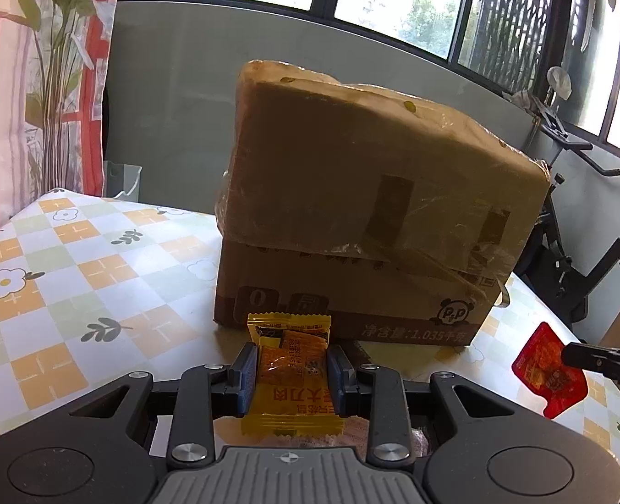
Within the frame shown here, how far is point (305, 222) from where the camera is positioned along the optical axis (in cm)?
25.7

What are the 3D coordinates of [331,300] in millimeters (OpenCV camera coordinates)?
(19, 43, 299)

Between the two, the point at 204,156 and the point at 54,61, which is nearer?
the point at 54,61

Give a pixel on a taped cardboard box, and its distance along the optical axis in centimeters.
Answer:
(366,207), 25.7 centimeters

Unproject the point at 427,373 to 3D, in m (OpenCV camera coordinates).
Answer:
(0.119, 0.119, 0.314)

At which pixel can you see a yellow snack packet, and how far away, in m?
(292, 373), 0.138 m

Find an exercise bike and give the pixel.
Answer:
(592, 279)

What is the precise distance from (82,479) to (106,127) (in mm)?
1401

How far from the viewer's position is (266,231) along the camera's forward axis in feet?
0.844

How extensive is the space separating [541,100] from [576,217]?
31.67 inches

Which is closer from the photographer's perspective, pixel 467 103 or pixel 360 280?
pixel 360 280

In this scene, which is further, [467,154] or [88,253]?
[88,253]

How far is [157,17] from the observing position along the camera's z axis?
1.041 meters

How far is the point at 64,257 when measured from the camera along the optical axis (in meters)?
0.324

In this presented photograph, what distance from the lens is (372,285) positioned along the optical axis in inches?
11.66

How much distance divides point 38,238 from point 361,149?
39.8cm

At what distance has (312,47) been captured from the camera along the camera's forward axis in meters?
1.261

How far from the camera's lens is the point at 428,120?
22.8cm

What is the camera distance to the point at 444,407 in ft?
0.249
